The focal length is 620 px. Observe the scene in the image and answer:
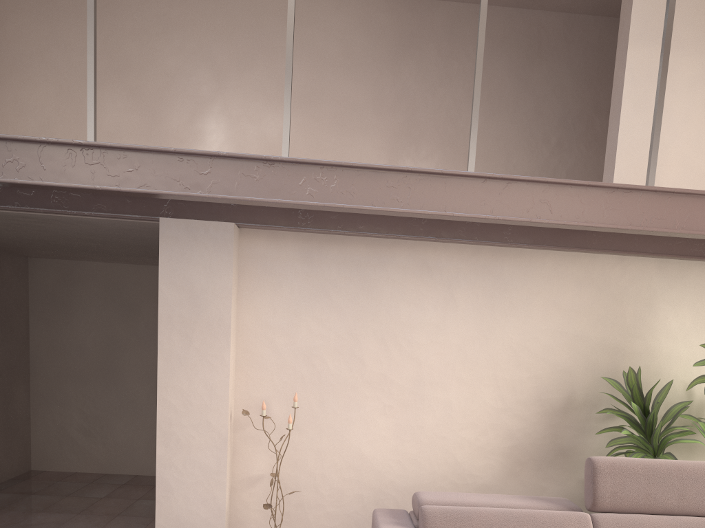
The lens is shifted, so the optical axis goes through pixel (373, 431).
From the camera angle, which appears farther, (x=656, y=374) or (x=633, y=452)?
(x=656, y=374)

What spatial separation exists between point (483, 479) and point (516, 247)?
1403mm

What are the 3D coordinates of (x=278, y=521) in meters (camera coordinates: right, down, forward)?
(-0.58, 0.56, 3.83)

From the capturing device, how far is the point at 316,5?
510 cm

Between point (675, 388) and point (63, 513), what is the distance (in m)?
4.39

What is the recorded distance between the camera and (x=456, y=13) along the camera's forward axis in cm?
517

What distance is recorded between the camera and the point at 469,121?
208 inches

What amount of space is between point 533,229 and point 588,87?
2569 millimetres

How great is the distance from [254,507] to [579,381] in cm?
212

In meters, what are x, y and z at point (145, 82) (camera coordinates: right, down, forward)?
(-1.87, -2.85, 5.11)

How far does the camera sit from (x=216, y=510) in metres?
3.61

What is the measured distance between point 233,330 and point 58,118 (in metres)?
3.09

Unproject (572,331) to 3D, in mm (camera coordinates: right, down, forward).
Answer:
(1199, -601, 3764)

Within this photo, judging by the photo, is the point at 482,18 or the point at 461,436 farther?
the point at 461,436

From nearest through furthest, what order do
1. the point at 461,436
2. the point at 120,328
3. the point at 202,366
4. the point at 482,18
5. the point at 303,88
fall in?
the point at 482,18 → the point at 202,366 → the point at 461,436 → the point at 303,88 → the point at 120,328

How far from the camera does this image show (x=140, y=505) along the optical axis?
5.08m

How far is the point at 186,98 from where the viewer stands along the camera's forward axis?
5142 millimetres

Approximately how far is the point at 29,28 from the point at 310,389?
403 cm

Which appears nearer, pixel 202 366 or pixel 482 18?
pixel 482 18

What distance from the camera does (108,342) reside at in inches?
234

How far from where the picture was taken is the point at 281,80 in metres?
5.16

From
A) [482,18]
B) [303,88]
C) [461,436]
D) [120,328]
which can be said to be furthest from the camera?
[120,328]

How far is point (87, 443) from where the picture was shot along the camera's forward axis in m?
6.08
